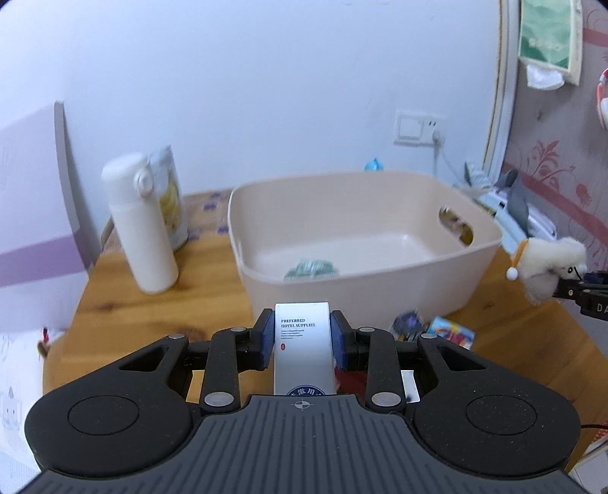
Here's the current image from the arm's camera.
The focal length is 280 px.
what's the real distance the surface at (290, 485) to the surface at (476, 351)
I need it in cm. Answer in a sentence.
A straight line from the surface at (290, 485) to the surface at (476, 351) would be 32.3 centimeters long.
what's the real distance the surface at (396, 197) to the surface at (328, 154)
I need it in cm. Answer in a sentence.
A straight line from the surface at (396, 197) to the surface at (328, 154) would be 28.6 centimeters long.
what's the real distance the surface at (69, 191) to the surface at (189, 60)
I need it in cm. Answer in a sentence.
A straight line from the surface at (69, 191) to the surface at (189, 60) would be 37.6 centimeters long.
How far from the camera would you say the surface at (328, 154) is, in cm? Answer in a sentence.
As far as I can tell, the surface at (328, 154) is 65.0 centimeters from the camera.
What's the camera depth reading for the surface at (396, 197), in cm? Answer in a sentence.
From where the picture was taken, the surface at (396, 197) is about 41.8 centimeters away.
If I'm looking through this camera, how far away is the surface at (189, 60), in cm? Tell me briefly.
The depth at the surface at (189, 60) is 44.2 centimeters.
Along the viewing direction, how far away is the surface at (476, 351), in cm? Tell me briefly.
The surface at (476, 351) sits 27.3 centimeters from the camera.
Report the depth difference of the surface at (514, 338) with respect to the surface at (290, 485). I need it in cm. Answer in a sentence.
The front-to-back separation from the surface at (290, 485) back to the surface at (514, 338) is 24.4 centimeters.
